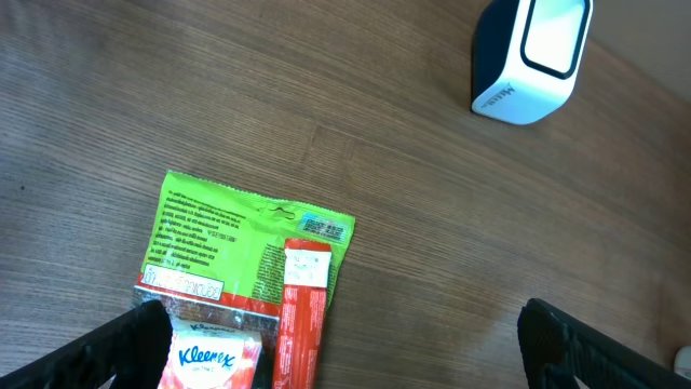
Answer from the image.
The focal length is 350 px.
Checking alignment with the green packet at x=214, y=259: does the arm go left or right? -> left
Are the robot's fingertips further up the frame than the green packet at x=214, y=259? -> no
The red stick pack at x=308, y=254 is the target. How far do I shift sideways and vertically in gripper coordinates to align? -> left by 0.026 m, down by 0.073 m
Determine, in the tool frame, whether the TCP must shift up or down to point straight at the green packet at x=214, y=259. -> down
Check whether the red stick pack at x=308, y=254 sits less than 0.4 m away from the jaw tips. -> yes
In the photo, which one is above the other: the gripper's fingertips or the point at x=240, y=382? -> the gripper's fingertips
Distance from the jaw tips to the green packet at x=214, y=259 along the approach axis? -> about 0.115 m
